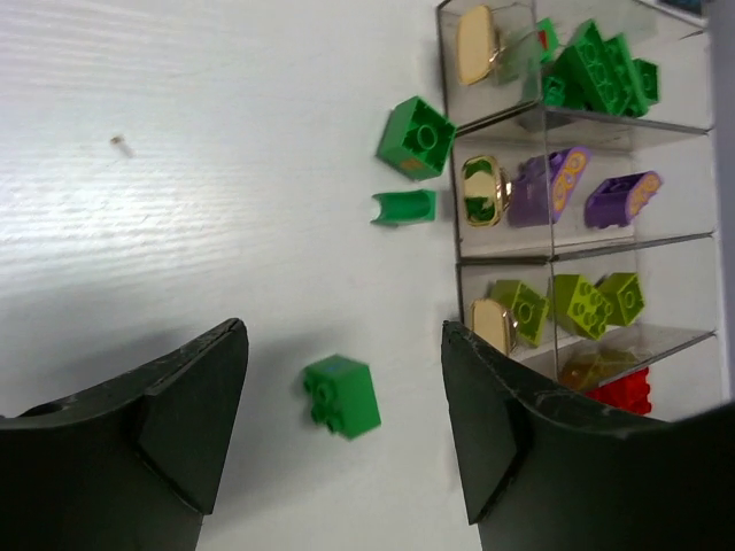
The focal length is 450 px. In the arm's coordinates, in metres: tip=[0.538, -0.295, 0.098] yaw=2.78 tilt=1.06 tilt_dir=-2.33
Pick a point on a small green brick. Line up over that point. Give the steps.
Small green brick: at (417, 140)
Where the gripper would land: (256, 321)
Error right in the image ≈ 0.078 m
Error up in the image ≈ 0.095 m
Image right, in the arm's axes = (cos(yaw), sin(yaw)) = (cos(2.78), sin(2.78)) = (-0.935, 0.354)
Image up, in the arm's axes = (-sin(yaw), cos(yaw)) = (-0.354, -0.935)
Move = error right × image right + error up × image up = 0.078 × (-0.935, 0.354) + 0.095 × (-0.354, -0.935) = (-0.107, -0.061) m
Goal = tip + move = (0.538, -0.295) + (-0.107, -0.061) = (0.431, -0.356) m
Distance to move = √((-0.107)² + (-0.061)²) = 0.123 m
Lined up before the move (within 0.02 m)? 0.123 ≥ 0.02, so no
